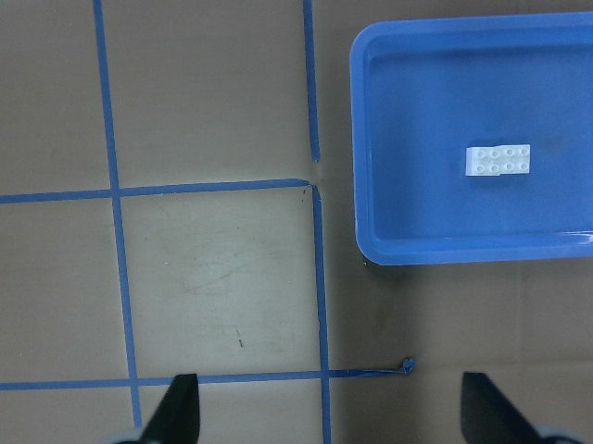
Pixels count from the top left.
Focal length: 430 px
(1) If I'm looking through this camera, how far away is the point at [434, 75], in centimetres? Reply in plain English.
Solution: About 48.9 centimeters from the camera.
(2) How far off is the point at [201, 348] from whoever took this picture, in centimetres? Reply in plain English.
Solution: About 53.3 centimeters.
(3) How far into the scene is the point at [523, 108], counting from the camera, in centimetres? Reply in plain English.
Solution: Estimated at 49.2 centimeters.
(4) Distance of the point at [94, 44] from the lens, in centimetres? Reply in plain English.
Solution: It's roughly 49.4 centimeters from the lens.
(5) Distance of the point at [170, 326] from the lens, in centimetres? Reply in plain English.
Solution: About 53.0 centimeters from the camera.
